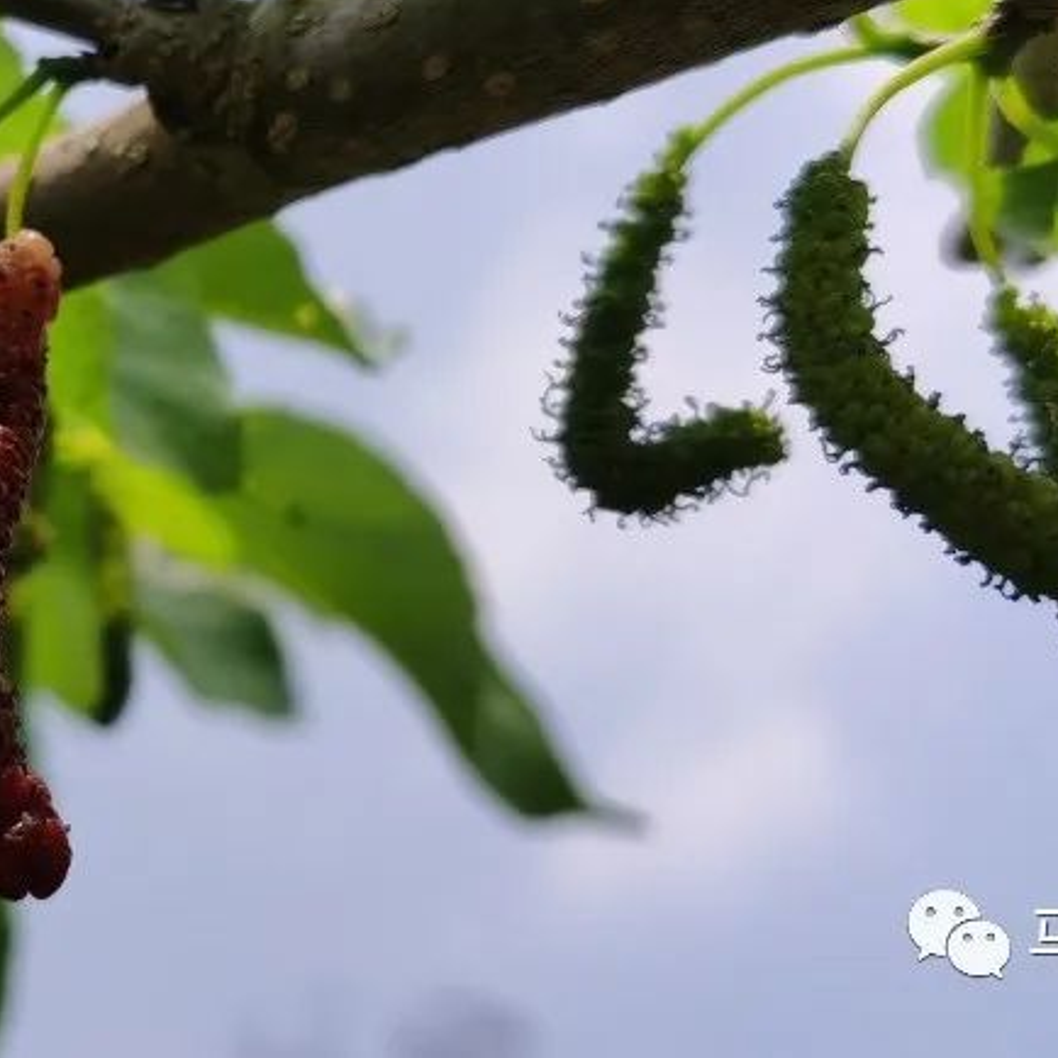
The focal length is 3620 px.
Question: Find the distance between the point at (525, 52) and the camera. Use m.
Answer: 0.451 m

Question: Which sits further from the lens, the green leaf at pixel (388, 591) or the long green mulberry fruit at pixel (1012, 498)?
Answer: The green leaf

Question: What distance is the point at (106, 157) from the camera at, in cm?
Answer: 50.6 cm

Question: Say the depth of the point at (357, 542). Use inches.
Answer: 25.2 in

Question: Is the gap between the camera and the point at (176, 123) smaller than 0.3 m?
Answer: No

